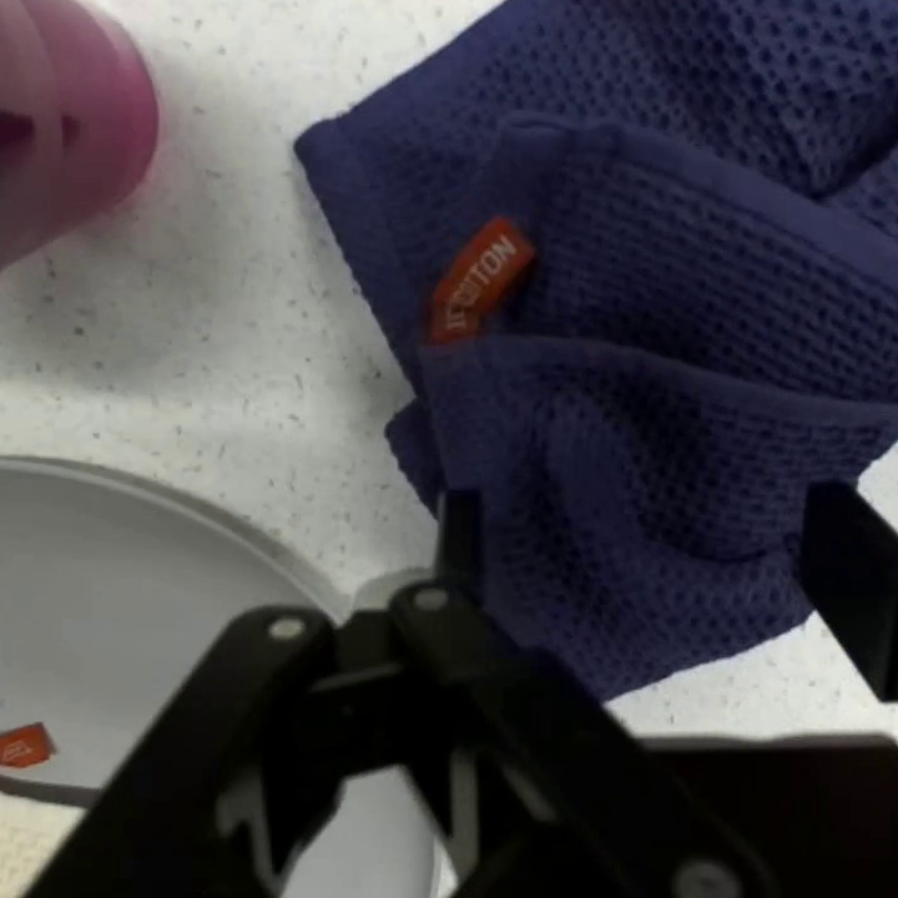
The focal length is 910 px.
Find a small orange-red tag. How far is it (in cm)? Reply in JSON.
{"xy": [478, 280], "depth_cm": 20.4}
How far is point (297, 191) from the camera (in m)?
0.249
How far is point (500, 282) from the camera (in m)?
0.205
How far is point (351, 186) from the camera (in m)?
0.236
